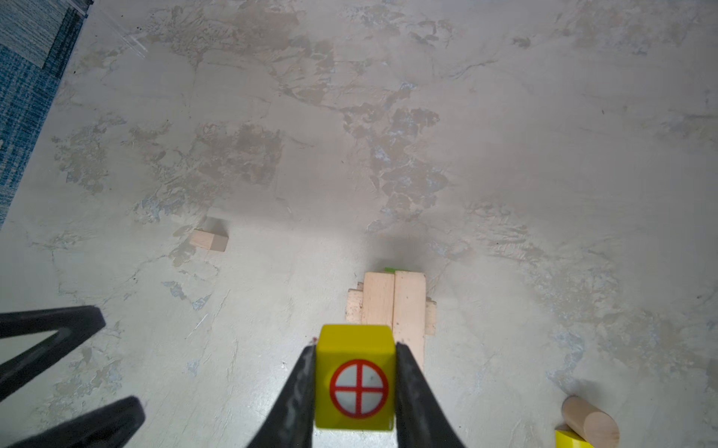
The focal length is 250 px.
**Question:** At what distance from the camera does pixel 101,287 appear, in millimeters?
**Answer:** 348 millimeters or so.

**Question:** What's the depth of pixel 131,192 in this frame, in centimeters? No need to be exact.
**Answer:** Maybe 37 centimeters.

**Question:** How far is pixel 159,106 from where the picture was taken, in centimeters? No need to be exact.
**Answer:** 40 centimeters or so.

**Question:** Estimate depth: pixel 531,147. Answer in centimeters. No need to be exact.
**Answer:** Roughly 31 centimeters from the viewpoint.

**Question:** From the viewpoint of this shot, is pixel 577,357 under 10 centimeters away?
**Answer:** Nope.

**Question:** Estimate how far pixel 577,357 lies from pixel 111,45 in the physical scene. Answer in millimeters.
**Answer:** About 795 millimeters.

